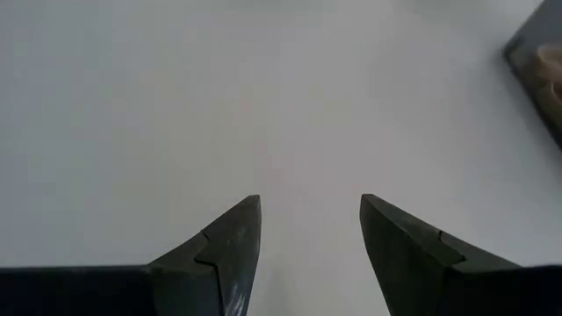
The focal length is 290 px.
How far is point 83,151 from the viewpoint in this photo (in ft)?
0.699

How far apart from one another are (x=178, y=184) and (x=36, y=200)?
0.095 m

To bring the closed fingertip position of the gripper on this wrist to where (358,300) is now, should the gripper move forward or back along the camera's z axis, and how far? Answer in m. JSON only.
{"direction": "forward", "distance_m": 0.079}

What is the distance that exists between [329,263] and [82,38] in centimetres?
28.6

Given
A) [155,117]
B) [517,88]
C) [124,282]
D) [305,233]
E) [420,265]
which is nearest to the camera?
[124,282]

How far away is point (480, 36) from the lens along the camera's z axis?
0.305m

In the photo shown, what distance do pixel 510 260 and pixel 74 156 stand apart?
0.331m

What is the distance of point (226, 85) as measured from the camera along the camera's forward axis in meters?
0.248

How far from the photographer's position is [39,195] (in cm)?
19.7

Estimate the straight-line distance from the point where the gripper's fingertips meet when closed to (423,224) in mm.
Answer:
40

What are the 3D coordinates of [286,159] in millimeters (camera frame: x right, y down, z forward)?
(2, 0, 225)

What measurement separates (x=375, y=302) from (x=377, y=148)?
11.5cm

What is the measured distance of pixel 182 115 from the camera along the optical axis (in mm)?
233

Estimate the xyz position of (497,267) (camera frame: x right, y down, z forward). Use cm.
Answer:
(4.4, 2.2, 5.9)

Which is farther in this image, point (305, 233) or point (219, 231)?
point (305, 233)

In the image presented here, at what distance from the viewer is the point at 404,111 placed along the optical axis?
0.836 ft

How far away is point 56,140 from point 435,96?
32.0cm

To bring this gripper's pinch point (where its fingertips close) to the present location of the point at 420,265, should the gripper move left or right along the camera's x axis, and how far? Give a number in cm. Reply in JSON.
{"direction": "right", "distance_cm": 2.2}

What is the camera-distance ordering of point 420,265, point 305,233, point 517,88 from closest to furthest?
point 420,265, point 305,233, point 517,88

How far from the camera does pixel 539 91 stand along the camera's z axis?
0.267 m

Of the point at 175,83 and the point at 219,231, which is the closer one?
the point at 219,231

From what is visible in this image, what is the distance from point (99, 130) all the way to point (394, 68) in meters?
0.264

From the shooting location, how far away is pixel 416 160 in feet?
0.773

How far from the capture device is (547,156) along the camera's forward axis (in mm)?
249

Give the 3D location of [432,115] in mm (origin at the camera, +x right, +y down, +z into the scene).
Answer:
(133, -40, 256)

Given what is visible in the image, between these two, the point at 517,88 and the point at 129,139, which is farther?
the point at 517,88

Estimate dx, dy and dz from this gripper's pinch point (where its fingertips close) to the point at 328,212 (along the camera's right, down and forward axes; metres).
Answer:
(0.022, 0.021, 0.102)
